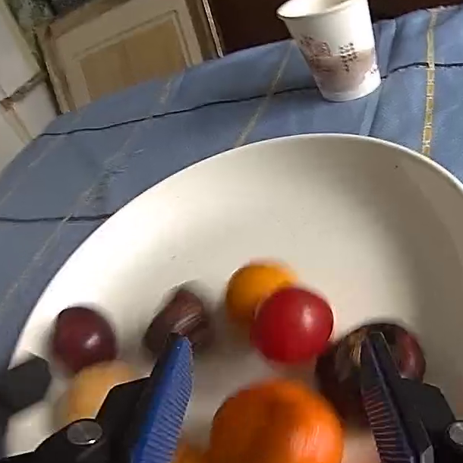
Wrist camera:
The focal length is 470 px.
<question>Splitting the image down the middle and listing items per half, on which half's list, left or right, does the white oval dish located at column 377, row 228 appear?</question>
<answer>Right.</answer>
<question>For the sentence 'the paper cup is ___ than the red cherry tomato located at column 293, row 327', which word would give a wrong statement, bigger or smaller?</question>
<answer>Smaller.</answer>
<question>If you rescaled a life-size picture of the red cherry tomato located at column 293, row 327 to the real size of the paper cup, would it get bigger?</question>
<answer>Yes.</answer>
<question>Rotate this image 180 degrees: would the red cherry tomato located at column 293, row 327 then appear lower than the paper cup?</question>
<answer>No.</answer>
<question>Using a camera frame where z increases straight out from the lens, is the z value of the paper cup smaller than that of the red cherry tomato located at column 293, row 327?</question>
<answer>No.</answer>
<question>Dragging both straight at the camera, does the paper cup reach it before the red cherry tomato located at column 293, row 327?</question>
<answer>No.</answer>
